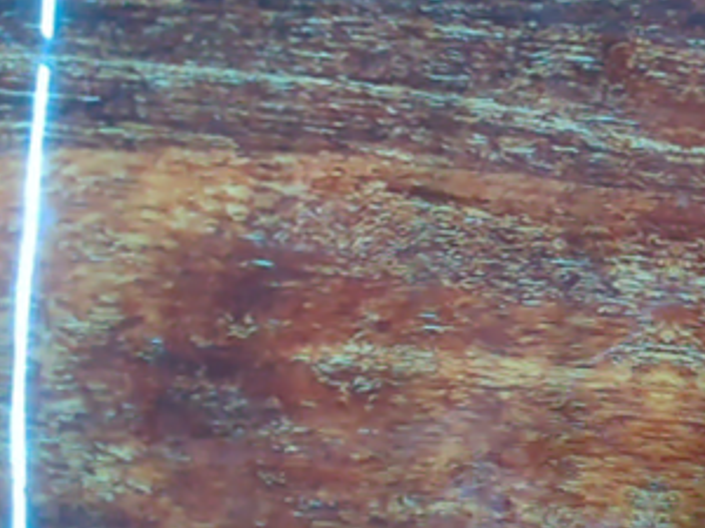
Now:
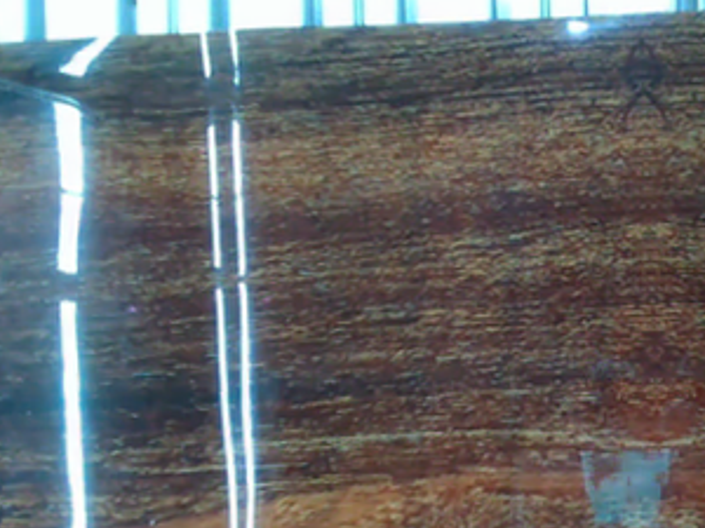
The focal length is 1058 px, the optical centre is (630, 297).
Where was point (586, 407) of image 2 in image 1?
[575, 72]
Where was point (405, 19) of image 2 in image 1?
out of view
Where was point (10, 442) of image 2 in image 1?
out of view
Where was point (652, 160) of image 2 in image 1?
out of view
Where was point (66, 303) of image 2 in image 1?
out of view
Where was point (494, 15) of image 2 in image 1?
out of view
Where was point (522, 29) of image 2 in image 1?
out of view
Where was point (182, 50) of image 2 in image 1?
out of view
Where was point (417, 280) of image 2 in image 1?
out of view
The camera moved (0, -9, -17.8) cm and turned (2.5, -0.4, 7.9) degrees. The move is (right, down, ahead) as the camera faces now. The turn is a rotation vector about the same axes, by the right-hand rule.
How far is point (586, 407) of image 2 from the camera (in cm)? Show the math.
In image 1: (575, 72)
Lens distortion: small
Without the rotation = (575, 72) rotated by (-2.5, 0.4, -7.9) degrees = (556, 129)
Parallax in y = 129 - 407 = -278 px
Pixels from centre = 129 - 297 = -168 px
Depth = (focal length * move down - pixels from centre * move ahead) / parallax = (1058 * (-9) - (-168) * (-17.8)) / (-278) = (-9522 - 2990.4) / (-278) = -12512.4 / (-278) = 45.0 cm
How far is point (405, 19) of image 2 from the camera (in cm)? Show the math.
In image 1: out of view, so can't triangulate
Depth ~ 45.2 cm
